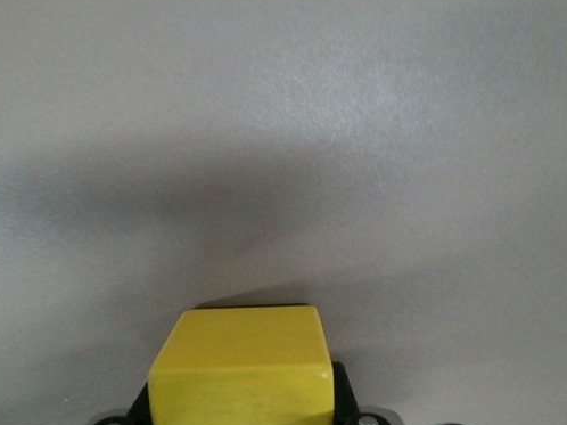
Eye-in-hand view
Which has more distance from the camera: the point at (220, 230) or the point at (259, 367)? Answer: the point at (220, 230)
Could you estimate how far the point at (203, 132) is from the camera? Answer in centimetres. Round it. Answer: 15cm
I'd like to know the distance between the point at (220, 230) and the point at (303, 106). Answer in centimetres. Round it. Answer: 5cm
Distance of the point at (303, 106) from the lens? Answer in centimetres. Round it. Answer: 15cm
Give me the range from the camera to the point at (166, 272). Answer in centimetres. Round it. Answer: 16cm
